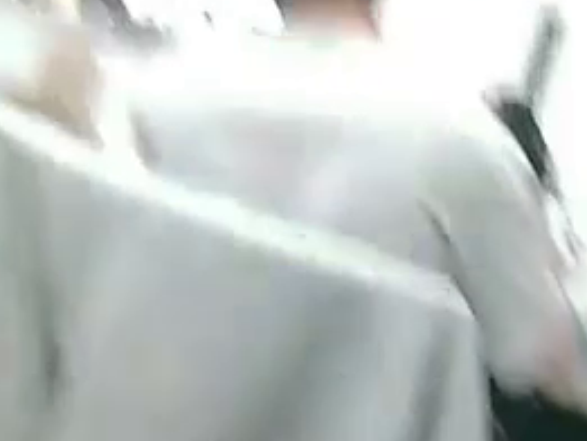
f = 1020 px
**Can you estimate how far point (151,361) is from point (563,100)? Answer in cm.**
151.9 cm

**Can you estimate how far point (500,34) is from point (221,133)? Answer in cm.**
133.9 cm

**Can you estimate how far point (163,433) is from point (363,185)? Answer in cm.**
27.5 cm

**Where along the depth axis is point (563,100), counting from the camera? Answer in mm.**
2033 mm

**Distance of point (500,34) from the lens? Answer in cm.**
209.8 cm

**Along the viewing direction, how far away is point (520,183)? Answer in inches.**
34.3 in

